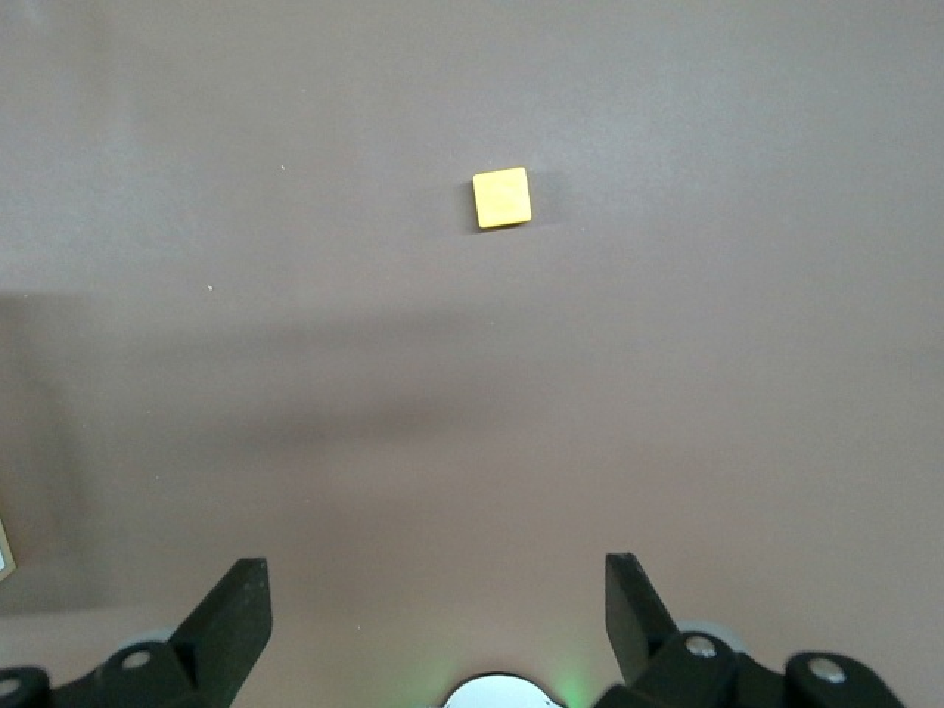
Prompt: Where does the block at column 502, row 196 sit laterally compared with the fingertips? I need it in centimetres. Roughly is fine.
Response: right by 4 cm

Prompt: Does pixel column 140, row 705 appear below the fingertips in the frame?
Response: yes

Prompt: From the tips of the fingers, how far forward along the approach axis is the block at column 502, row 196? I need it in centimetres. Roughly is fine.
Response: about 40 cm

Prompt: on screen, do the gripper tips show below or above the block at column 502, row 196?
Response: below

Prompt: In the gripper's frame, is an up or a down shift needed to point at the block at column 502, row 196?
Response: up

